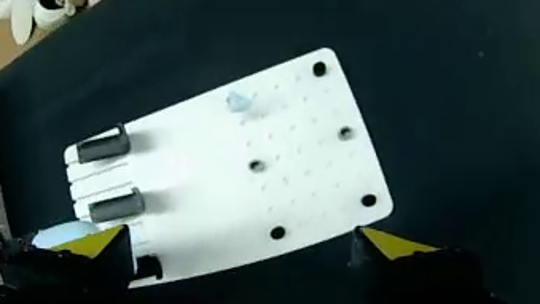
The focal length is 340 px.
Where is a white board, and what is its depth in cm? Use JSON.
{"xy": [215, 207], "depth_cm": 28.7}
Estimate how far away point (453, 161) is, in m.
0.260
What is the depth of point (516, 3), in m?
0.274
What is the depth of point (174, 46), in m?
0.342
